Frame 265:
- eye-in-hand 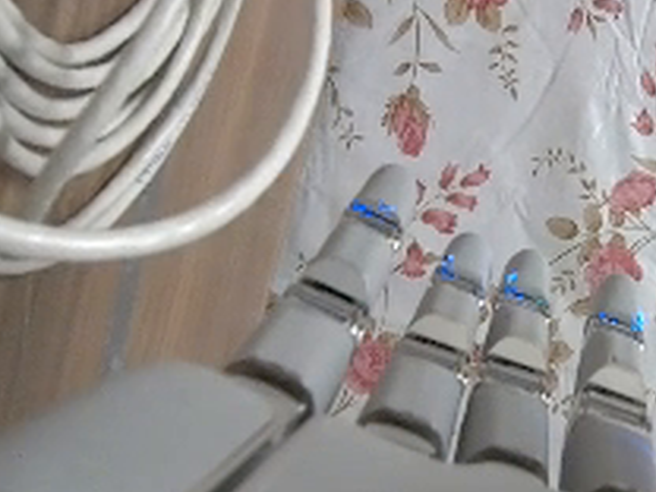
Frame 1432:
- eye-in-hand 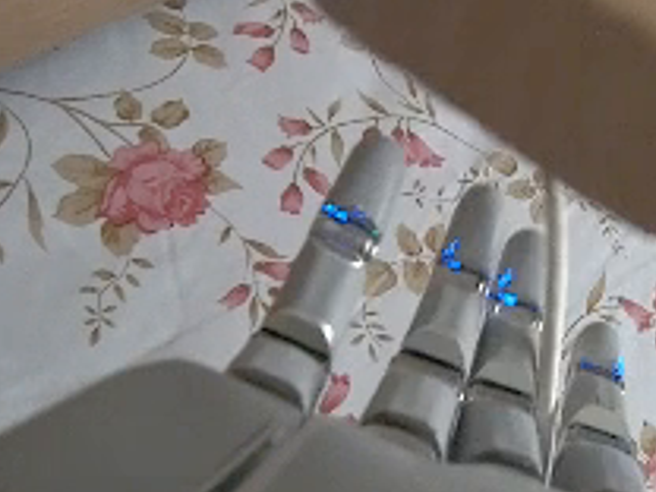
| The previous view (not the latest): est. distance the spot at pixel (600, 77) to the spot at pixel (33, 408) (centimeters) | 44.3 |
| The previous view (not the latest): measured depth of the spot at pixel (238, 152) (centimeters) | 39.6 |
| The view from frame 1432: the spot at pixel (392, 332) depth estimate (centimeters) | 43.0 |
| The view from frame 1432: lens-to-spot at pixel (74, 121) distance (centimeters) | 46.9 |
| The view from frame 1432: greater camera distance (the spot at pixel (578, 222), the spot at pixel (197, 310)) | spot at pixel (578, 222) |
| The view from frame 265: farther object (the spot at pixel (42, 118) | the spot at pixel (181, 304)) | spot at pixel (181, 304) |
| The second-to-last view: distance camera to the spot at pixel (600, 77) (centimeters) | 53.2 |
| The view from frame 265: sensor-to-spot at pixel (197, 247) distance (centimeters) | 37.6 |
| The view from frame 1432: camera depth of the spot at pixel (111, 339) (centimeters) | 41.1 |
